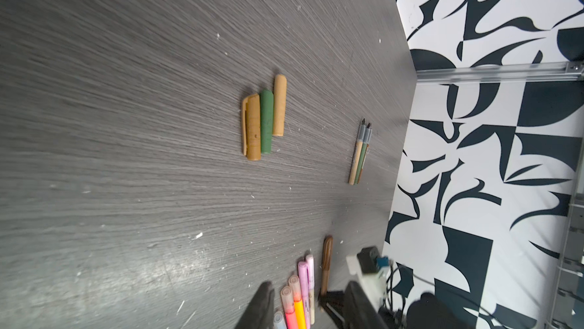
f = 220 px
Q1. Which direction and how far sideways to align the fingertips with the pale pink cap @ (310, 257)?
A1. Right by 0.6 centimetres.

Q2. Determine the axial distance between the fingertips and the pale pink cap @ (310, 257).
A2. 18.8 centimetres.

